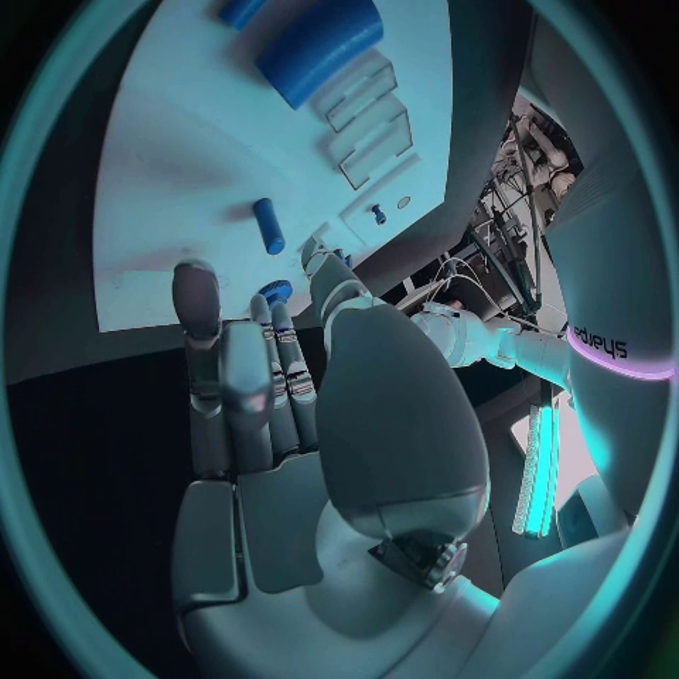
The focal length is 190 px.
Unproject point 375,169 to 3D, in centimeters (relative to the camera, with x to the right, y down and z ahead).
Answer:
(3.9, -12.9, 15.0)

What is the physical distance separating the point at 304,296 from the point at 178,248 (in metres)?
0.277

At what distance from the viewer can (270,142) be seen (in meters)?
0.103

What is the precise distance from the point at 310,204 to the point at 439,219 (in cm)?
34.0

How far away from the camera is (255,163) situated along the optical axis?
11.1 centimetres

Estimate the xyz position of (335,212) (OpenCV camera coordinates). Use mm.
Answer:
(2, -122, 210)

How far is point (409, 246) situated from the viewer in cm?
43.7

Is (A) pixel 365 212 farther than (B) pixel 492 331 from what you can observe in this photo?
No

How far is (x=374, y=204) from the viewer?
21.5 centimetres

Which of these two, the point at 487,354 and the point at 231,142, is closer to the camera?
the point at 231,142

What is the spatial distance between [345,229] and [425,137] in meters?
0.140

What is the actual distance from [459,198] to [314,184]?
13.34 inches

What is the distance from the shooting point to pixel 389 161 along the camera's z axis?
0.168 meters

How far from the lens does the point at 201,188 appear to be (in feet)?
0.332

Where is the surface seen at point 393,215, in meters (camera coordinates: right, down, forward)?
(0.092, -0.153, 0.262)

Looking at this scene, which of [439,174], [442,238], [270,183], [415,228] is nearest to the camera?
[270,183]

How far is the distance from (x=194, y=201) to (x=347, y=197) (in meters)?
0.157

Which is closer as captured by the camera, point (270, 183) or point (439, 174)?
point (270, 183)

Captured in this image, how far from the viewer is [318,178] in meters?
0.155

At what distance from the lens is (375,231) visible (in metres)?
0.281

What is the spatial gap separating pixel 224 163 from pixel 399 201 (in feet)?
0.731

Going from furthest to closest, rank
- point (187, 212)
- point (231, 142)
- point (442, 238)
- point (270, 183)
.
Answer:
1. point (442, 238)
2. point (270, 183)
3. point (187, 212)
4. point (231, 142)

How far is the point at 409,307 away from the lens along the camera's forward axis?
5.499ft
